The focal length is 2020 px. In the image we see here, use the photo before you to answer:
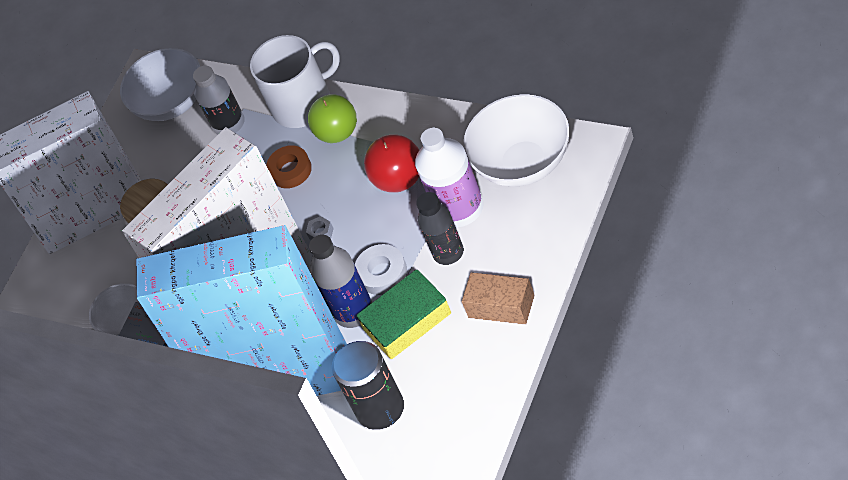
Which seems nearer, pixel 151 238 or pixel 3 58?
pixel 151 238

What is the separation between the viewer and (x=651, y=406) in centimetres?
348.9

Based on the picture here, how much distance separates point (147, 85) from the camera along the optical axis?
9.973ft

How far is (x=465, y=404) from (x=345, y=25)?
5.584ft

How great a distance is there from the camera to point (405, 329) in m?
2.644

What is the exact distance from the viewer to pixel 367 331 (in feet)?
8.793

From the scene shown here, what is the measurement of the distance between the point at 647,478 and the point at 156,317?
1.209m

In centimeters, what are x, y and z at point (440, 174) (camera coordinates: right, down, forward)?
(2.2, -8.7, 267.2)

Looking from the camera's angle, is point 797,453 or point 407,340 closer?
point 407,340

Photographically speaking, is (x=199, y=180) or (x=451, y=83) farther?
(x=451, y=83)

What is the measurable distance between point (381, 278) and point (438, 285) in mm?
77

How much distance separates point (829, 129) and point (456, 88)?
0.741 m

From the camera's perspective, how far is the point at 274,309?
8.179 ft

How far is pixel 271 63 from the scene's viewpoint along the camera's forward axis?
2935 millimetres

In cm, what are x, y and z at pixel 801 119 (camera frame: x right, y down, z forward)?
(70.2, -22.4, 375.4)

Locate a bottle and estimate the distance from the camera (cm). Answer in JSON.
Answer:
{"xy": [439, 229], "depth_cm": 267.0}

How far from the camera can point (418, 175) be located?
2794mm

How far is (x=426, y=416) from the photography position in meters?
2.609
